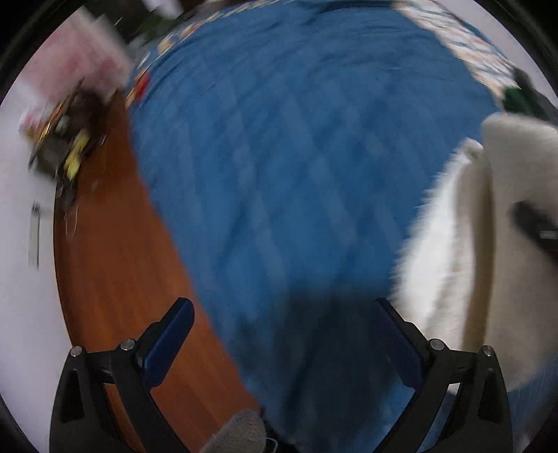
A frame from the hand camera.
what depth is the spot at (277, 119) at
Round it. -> 20 centimeters
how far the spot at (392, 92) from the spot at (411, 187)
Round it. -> 14 centimeters
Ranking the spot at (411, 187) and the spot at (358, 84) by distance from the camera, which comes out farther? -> the spot at (358, 84)
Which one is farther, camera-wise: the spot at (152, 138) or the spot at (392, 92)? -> the spot at (152, 138)
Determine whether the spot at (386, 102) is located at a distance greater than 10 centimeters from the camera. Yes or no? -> yes
